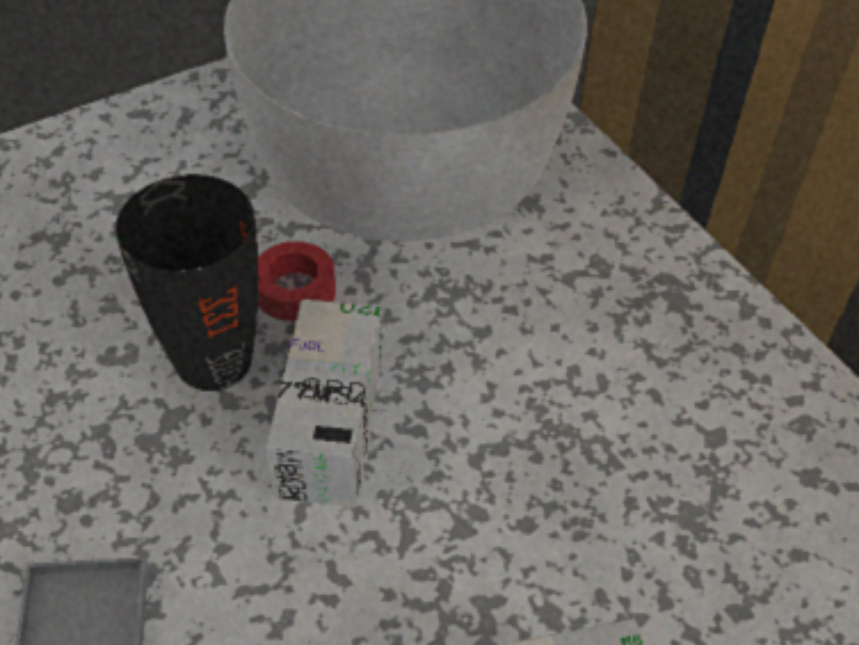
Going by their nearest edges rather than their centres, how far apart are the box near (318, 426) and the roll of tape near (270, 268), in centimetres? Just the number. 2.8
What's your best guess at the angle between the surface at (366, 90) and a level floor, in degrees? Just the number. 0
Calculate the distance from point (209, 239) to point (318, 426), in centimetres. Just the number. 14.0
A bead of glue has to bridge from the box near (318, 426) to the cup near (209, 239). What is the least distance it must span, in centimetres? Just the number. 2.4
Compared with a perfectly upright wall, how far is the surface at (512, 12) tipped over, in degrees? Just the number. 9
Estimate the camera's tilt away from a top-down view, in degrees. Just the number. 41
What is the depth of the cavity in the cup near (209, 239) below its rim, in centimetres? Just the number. 11.5
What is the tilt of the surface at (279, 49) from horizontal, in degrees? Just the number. 79
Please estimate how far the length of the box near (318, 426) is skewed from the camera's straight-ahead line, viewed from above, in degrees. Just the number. 5
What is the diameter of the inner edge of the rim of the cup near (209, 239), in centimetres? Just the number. 7.3
